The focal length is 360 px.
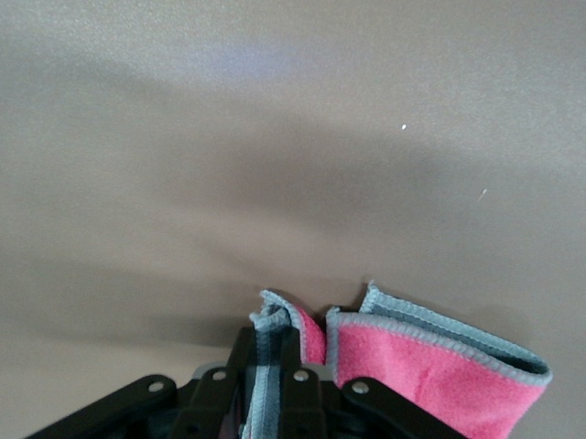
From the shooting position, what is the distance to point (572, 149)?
15.7 cm

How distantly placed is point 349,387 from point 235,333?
7.7 centimetres

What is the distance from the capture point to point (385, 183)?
0.508 feet

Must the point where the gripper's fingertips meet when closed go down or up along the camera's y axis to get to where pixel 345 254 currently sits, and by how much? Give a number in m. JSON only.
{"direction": "up", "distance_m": 0.044}

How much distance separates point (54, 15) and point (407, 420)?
17.5 centimetres

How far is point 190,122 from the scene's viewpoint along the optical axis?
14.0cm

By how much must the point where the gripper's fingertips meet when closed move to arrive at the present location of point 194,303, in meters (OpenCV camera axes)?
(-0.036, -0.021, 0.001)

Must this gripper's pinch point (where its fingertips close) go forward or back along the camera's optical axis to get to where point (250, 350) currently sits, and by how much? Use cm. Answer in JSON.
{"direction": "back", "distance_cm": 2.3}

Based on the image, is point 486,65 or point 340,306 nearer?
point 486,65

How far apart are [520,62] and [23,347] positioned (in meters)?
0.254

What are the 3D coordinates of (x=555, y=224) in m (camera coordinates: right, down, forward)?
(0.124, 0.002, 0.168)

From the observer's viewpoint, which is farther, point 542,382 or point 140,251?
point 542,382

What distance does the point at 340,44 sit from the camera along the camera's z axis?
0.136 meters

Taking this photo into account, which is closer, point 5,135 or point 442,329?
point 5,135

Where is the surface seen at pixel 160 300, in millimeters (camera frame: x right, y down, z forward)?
(-62, 37, 163)

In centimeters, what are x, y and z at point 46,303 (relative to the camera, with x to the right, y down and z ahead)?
(-11.3, 3.7, 15.9)

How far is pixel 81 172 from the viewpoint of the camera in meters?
0.143

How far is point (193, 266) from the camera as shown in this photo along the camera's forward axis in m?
0.159

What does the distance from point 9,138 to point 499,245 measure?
216mm

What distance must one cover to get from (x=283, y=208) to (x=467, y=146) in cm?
8.4

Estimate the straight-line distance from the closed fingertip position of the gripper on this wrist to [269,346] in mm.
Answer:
12

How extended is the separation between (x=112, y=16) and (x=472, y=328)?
210 mm

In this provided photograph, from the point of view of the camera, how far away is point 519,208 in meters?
0.164

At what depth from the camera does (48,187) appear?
5.64 inches

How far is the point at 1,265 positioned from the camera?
0.152 metres
